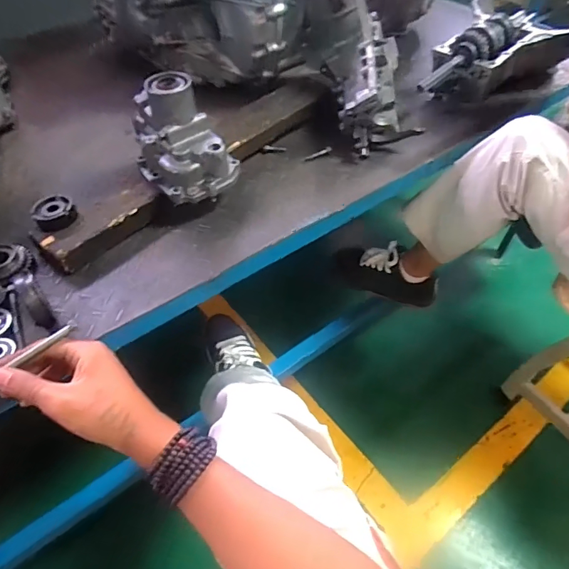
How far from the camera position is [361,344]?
1210 millimetres

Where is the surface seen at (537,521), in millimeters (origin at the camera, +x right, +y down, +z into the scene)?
(619, 581, 1060)

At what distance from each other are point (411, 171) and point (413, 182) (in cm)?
2.8

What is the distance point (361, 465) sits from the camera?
1115 millimetres

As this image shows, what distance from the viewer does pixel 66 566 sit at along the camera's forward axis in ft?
3.038

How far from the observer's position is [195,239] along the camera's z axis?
0.687m

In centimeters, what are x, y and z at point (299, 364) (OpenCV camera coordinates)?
(3.6, 19.5, 105.6)

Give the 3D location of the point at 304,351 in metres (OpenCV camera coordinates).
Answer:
(0.049, 0.168, 1.082)

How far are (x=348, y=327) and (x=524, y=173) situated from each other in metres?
0.555

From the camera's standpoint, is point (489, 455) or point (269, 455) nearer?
point (269, 455)

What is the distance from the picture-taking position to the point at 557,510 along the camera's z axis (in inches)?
41.83

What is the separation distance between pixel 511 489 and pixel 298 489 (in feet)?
3.058

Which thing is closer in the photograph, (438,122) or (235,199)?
(235,199)

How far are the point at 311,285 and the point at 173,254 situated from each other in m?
0.699

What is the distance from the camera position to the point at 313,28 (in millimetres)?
918

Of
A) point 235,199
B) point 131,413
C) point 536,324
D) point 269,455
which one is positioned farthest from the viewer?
point 536,324

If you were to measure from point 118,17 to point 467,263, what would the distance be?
132.4 centimetres

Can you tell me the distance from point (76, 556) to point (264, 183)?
89.2cm

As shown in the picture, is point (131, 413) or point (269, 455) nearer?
point (131, 413)

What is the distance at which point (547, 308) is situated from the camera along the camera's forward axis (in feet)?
4.948

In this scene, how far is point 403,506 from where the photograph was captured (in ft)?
3.542

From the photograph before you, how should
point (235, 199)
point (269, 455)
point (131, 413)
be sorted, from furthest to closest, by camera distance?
point (235, 199), point (269, 455), point (131, 413)

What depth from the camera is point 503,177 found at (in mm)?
746
